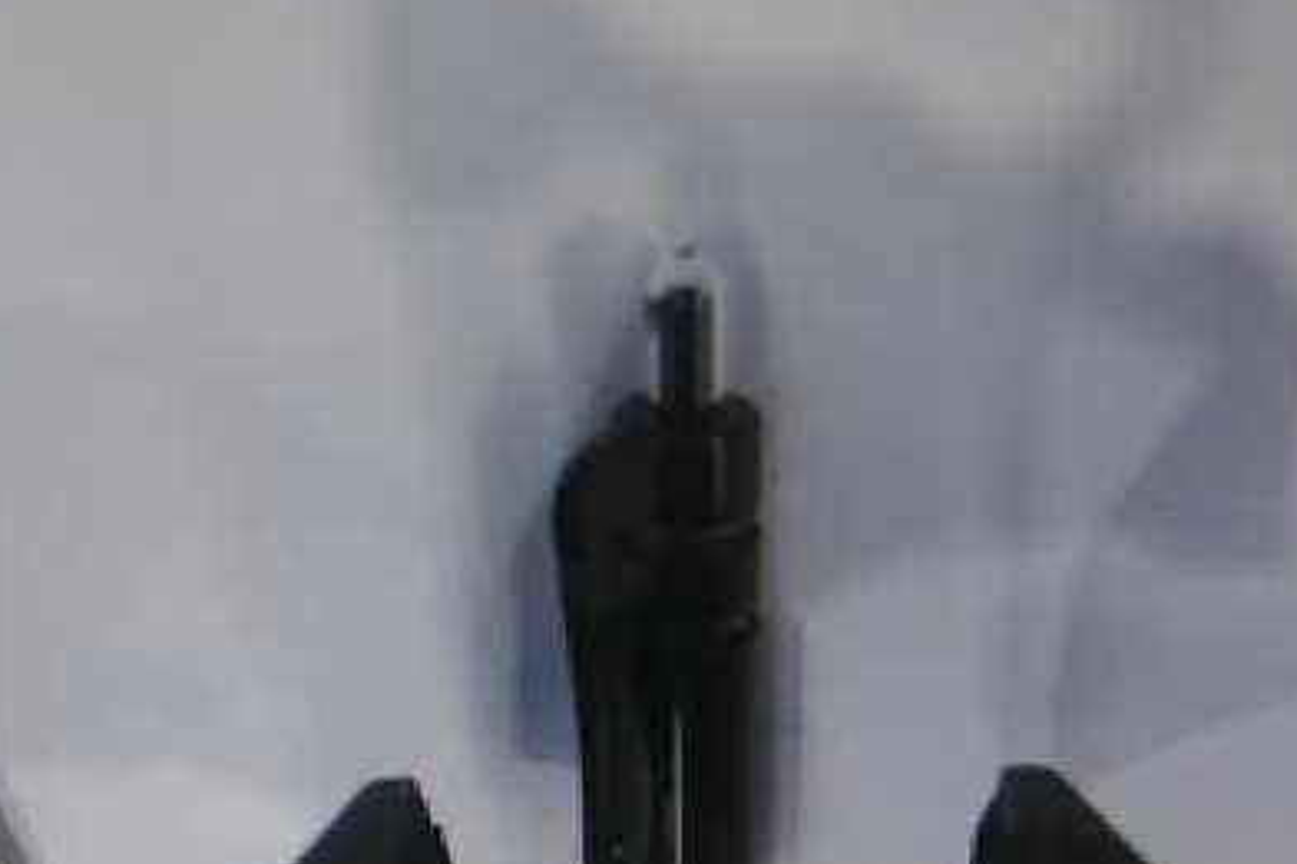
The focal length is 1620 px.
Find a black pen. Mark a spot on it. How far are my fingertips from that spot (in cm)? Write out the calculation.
Where the fingertips would meet: pixel (692, 820), depth ≈ 12.1 cm
Black pen: pixel (660, 494), depth ≈ 12.0 cm
Forward = object depth - fingertip depth = 12.0 - 12.1 = -0.1 cm
Right of the fingertips ≈ -0.2 cm
Down from the fingertips ≈ -2.4 cm
Total distance = sqrt(forward^2 + right^2 + down^2) = sqrt((-0.1)^2 + (-0.2)^2 + (-2.4)^2) = 2.4 cm
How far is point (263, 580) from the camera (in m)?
0.132
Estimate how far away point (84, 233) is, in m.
0.123
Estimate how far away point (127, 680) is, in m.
0.136
